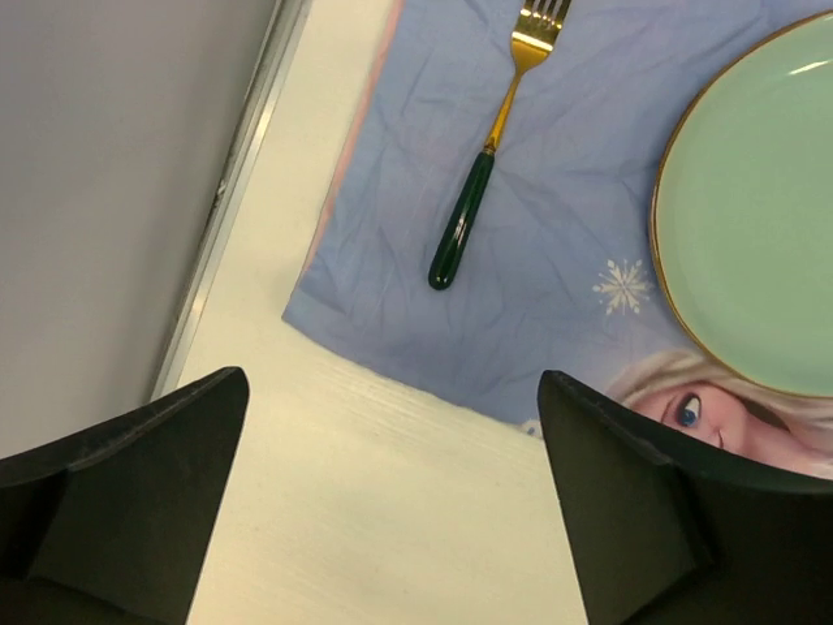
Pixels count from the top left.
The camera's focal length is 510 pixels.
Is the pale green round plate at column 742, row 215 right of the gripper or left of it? Right, I think.
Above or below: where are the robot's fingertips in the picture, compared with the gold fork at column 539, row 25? The robot's fingertips appear below the gold fork at column 539, row 25 in the picture.
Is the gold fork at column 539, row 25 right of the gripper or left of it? Right, I think.
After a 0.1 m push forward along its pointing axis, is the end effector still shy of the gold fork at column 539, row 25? Yep
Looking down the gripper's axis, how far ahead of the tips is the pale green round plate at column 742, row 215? Estimated 143 mm.
